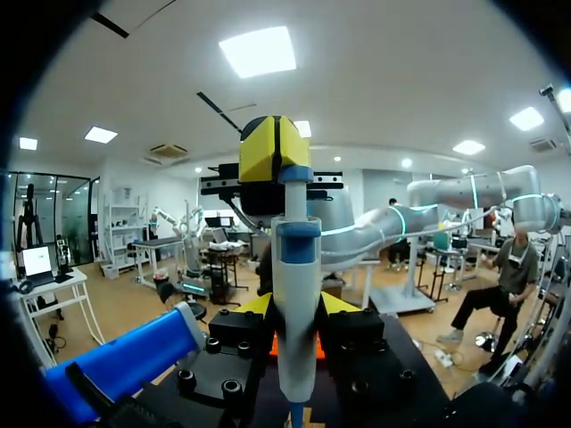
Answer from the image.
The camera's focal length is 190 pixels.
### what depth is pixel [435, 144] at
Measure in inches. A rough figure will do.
108 in

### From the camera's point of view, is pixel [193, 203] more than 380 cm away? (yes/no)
yes

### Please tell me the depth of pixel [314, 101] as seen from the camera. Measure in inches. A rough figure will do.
81 in

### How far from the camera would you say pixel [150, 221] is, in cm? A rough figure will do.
225 cm

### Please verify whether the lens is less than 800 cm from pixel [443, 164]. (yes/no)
yes

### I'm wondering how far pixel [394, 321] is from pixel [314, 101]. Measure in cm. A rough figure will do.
245 cm

